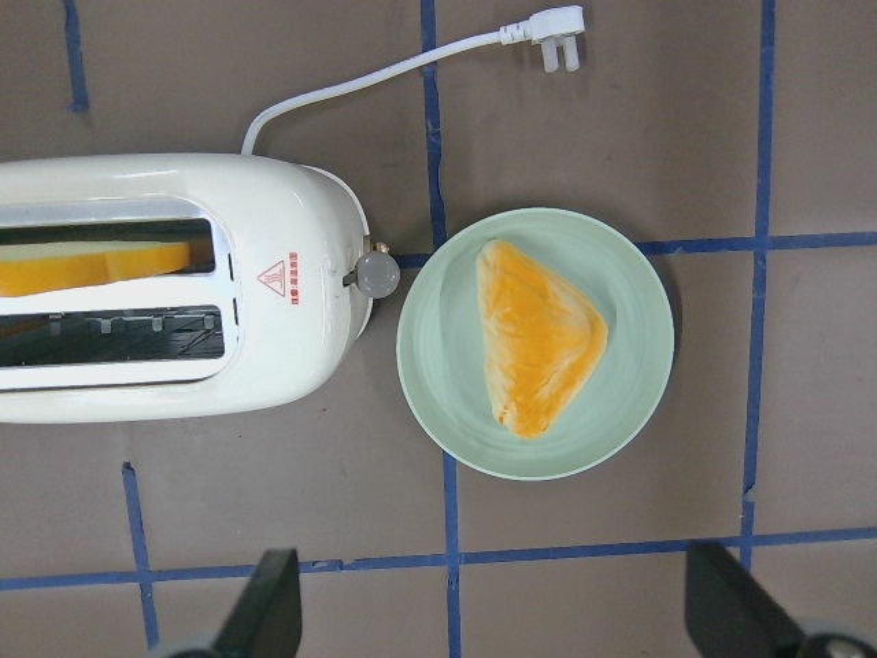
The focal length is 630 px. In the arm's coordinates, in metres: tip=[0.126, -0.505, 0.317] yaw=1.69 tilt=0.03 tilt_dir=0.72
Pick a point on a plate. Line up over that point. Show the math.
Plate: at (440, 350)
Going straight down, the gripper lands at: (450, 356)
Error right in the image ≈ -0.007 m
Error up in the image ≈ 0.005 m
Image right, in the arm's axes = (cos(yaw), sin(yaw)) = (cos(1.69), sin(1.69)) = (-0.119, 0.993)
Image up, in the arm's axes = (-sin(yaw), cos(yaw)) = (-0.993, -0.119)
Move = error right × image right + error up × image up = -0.007 × (-0.119, 0.993) + 0.005 × (-0.993, -0.119) = (-0.004, -0.008) m
New position = tip + move = (0.126, -0.505) + (-0.004, -0.008) = (0.122, -0.513) m
Length of the move = √((-0.004)² + (-0.008)²) = 0.009 m
Lined up before moving (within 0.02 m)? 0.009 < 0.02, so yes
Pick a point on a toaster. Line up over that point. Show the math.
Toaster: at (241, 329)
Going straight down, the gripper lands at: (450, 356)
Error right in the image ≈ -0.107 m
Error up in the image ≈ 0.042 m
Image right, in the arm's axes = (cos(yaw), sin(yaw)) = (cos(1.69), sin(1.69)) = (-0.119, 0.993)
Image up, in the arm's axes = (-sin(yaw), cos(yaw)) = (-0.993, -0.119)
Move = error right × image right + error up × image up = -0.107 × (-0.119, 0.993) + 0.042 × (-0.993, -0.119) = (-0.029, -0.111) m
New position = tip + move = (0.126, -0.505) + (-0.029, -0.111) = (0.097, -0.616) m
Length of the move = √((-0.029)² + (-0.111)²) = 0.115 m
Lined up before moving (within 0.02 m)? 0.115 ≥ 0.02, so no
